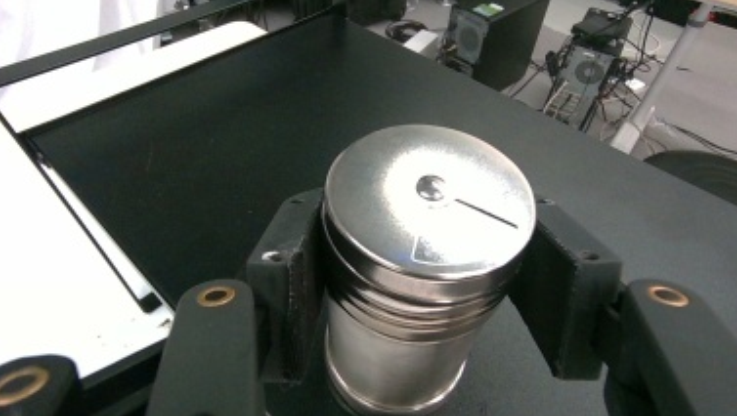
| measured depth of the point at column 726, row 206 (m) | 0.192 |
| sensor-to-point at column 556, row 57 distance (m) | 1.393 |
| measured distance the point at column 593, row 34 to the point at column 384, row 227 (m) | 1.507 |
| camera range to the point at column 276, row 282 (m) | 0.070 |
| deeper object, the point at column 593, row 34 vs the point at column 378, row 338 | point at column 593, row 34 |
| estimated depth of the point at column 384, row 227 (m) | 0.063 |
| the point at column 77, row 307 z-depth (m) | 0.307 |
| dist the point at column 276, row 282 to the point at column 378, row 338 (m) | 0.020 |
